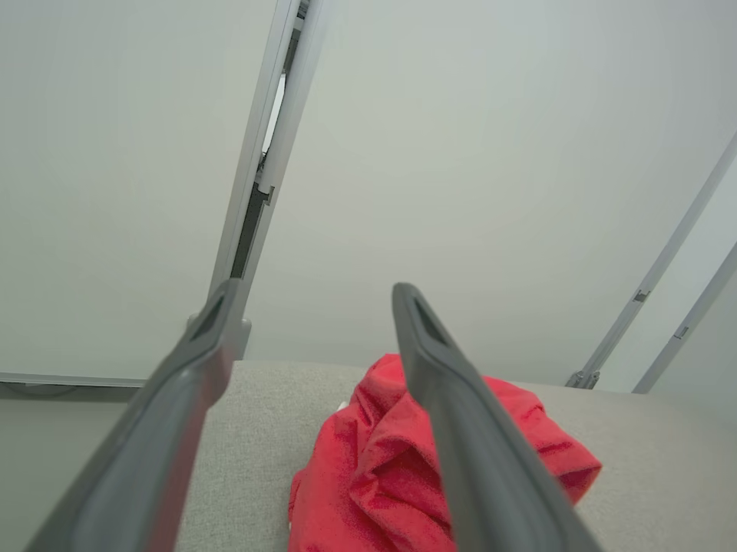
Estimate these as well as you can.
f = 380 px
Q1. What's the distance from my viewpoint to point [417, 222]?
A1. 74.9 cm

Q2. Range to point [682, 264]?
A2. 103.0 cm

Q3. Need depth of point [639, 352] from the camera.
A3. 111.3 cm

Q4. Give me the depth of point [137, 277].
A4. 58.5 cm

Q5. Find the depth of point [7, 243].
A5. 48.2 cm

